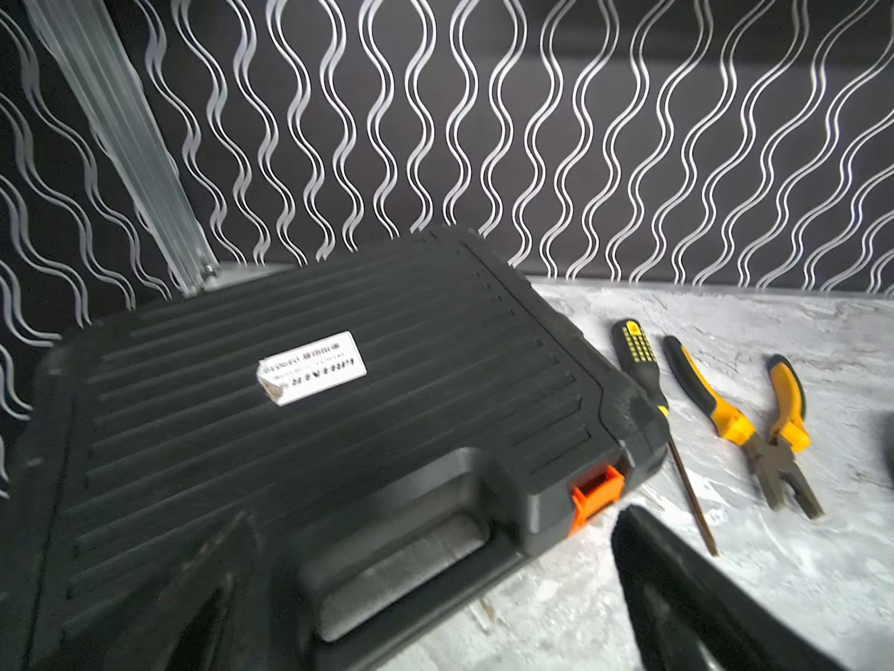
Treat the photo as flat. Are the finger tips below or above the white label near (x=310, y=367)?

Below.

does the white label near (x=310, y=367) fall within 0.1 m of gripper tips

No.

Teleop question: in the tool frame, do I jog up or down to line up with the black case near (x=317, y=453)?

Down.

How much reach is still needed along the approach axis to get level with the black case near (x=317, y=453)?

9.3 cm.

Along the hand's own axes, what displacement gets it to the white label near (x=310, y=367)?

Left by 8.5 cm, down by 5.3 cm, forward by 14.8 cm.

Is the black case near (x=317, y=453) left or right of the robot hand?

Left.

